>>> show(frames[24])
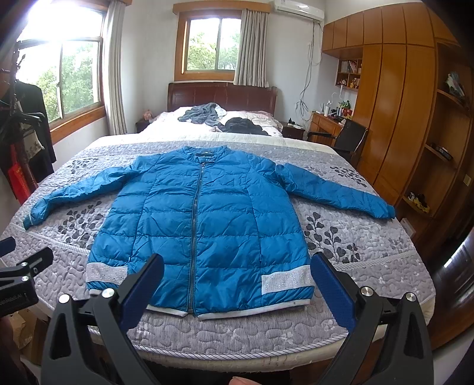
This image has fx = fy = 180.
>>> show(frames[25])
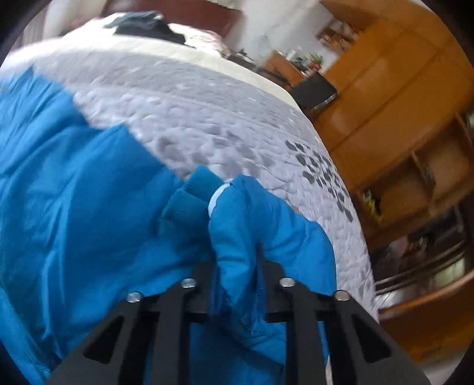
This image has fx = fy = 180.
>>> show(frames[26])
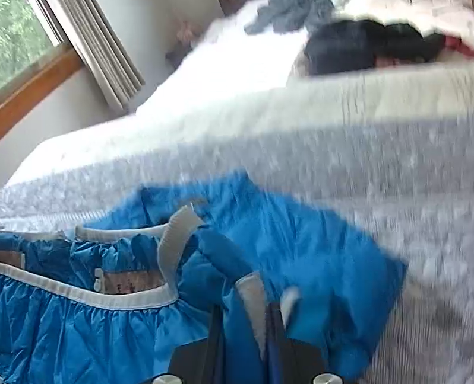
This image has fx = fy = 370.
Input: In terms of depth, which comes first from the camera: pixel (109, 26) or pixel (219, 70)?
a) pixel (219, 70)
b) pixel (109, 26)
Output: a
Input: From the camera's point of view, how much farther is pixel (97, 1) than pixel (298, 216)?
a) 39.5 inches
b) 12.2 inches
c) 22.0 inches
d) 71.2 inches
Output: d
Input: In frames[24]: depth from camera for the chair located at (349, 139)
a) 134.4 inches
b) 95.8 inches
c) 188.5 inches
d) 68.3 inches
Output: d
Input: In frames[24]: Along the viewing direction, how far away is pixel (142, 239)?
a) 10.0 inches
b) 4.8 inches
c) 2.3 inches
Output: a
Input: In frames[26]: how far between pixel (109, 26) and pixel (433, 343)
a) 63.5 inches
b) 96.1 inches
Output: b
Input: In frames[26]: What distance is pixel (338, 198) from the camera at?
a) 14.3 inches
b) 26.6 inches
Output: a
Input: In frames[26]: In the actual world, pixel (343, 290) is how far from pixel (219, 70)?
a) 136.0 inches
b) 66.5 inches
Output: b
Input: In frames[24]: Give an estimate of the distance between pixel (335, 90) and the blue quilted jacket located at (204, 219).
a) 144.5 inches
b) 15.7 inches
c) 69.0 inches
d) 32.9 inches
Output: a
